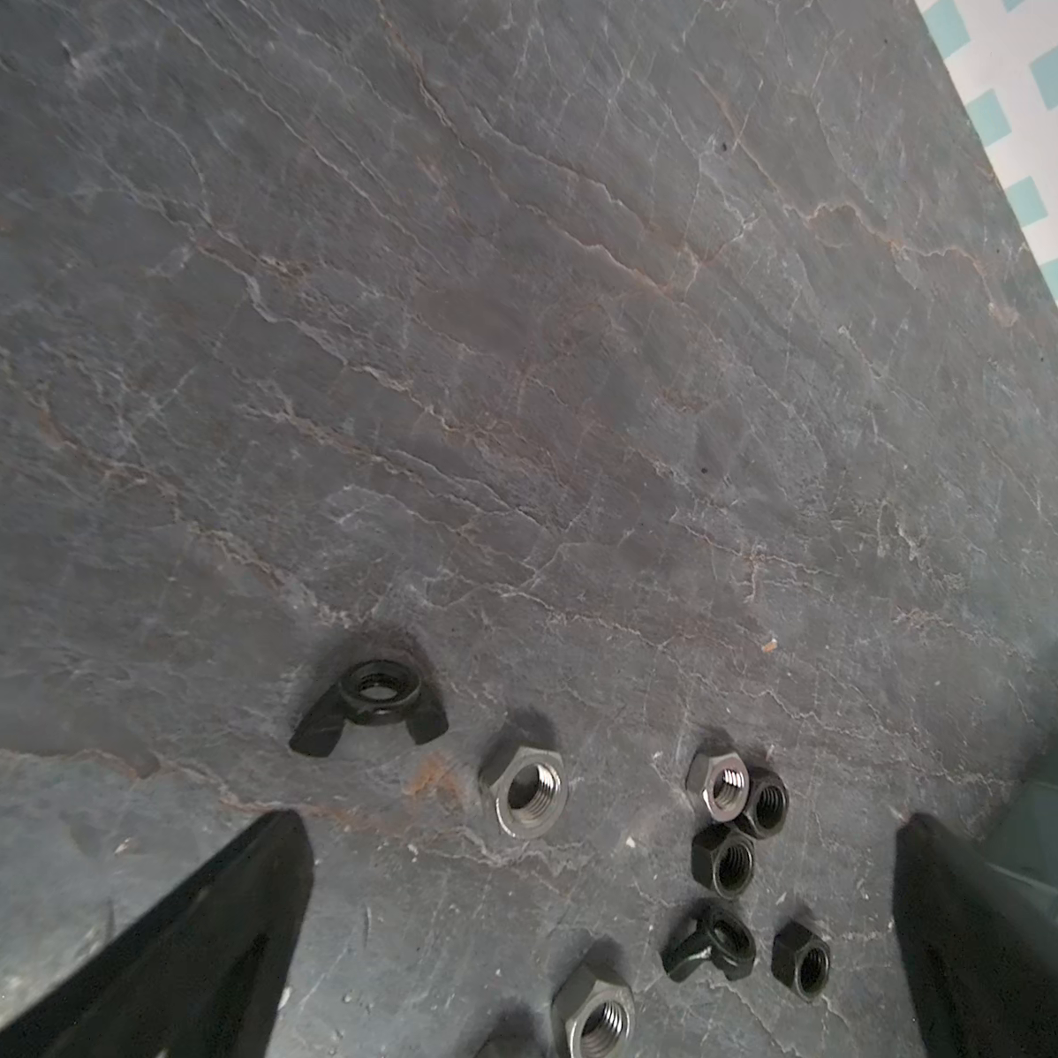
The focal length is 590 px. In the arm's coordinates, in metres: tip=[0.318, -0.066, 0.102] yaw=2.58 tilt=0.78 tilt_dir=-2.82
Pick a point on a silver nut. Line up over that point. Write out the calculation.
Silver nut: at (526, 785)
Spot straight below the gripper: (434, 738)
Gap right in the image ≈ 0.030 m
Gap up in the image ≈ -0.018 m
Image right, in the arm's axes = (cos(yaw), sin(yaw)) = (cos(2.58), sin(2.58)) = (-0.846, 0.533)
Image up, in the arm's axes = (-sin(yaw), cos(yaw)) = (-0.533, -0.846)
Move = gap right × image right + gap up × image up = 0.030 × (-0.846, 0.533) + (-0.018) × (-0.533, -0.846) = (-0.016, 0.031) m
Goal = tip + move = (0.318, -0.066) + (-0.016, 0.031) = (0.302, -0.035) m
Distance to move = √((-0.016)² + 0.031²) = 0.035 m
Lined up to begin with (within 0.02 m)? 0.035 ≥ 0.02, so no
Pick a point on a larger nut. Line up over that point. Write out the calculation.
Larger nut: at (592, 1002)
Spot straight below the gripper: (434, 738)
Gap right in the image ≈ 0.048 m
Gap up in the image ≈ -0.078 m
Image right, in the arm's axes = (cos(yaw), sin(yaw)) = (cos(2.58), sin(2.58)) = (-0.846, 0.533)
Image up, in the arm's axes = (-sin(yaw), cos(yaw)) = (-0.533, -0.846)
Move = gap right × image right + gap up × image up = 0.048 × (-0.846, 0.533) + (-0.078) × (-0.533, -0.846) = (0.001, 0.092) m
Goal = tip + move = (0.318, -0.066) + (0.001, 0.092) = (0.319, 0.026) m
Distance to move = √(0.001² + 0.092²) = 0.092 m
Lined up to begin with (within 0.02 m)? 0.092 ≥ 0.02, so no
